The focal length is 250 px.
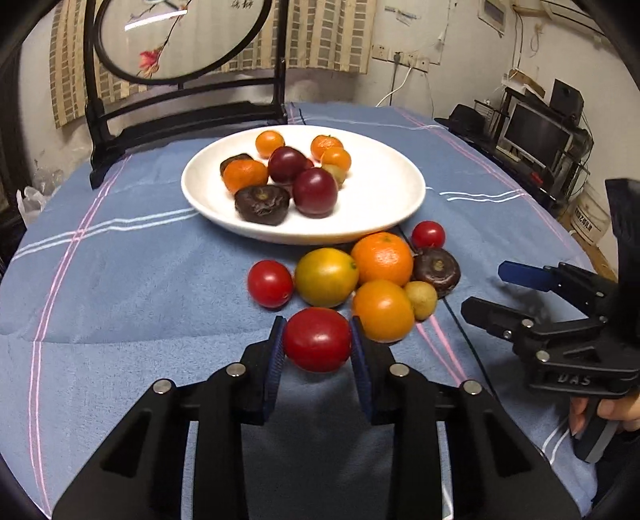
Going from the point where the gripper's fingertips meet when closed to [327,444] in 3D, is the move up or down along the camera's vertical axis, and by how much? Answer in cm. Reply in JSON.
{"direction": "down", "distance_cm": 6.1}

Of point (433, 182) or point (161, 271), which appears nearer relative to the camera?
point (161, 271)

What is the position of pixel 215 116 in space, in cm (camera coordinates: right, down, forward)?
(-17.5, -25.4, 34.4)

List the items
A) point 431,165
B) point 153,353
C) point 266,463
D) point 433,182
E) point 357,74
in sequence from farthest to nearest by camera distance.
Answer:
point 357,74
point 431,165
point 433,182
point 153,353
point 266,463

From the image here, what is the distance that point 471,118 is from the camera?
2.947 feet

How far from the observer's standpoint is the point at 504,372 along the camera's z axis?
5.12 inches

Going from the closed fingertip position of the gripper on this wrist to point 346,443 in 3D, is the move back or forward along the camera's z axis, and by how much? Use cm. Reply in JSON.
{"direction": "back", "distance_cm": 2.6}

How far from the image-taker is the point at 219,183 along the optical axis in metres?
0.249

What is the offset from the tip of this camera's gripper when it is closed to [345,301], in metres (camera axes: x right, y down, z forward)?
(0.021, -0.008, 0.036)

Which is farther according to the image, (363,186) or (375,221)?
(363,186)

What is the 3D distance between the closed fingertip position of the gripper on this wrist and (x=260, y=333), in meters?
0.040

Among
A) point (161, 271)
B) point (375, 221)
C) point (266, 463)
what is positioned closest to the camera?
point (266, 463)

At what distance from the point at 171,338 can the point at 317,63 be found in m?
0.997

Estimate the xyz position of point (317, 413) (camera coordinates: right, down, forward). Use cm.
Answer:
(0.1, 8.2, 11.6)

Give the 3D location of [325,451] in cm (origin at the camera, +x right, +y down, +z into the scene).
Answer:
(0.5, 9.9, 10.1)

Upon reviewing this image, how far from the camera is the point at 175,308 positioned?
15.1 cm

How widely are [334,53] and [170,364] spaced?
3.492 ft

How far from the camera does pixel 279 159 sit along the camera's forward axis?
208 millimetres

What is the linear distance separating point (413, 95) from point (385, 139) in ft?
3.121

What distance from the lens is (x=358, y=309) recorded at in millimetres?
134

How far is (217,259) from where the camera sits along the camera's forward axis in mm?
184

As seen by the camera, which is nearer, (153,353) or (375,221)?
(153,353)

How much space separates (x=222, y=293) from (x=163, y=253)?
0.076 metres

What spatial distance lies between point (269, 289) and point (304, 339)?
54 millimetres

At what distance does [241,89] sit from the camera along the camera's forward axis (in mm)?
833

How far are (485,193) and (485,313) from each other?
0.296m

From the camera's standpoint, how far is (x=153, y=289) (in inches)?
6.26
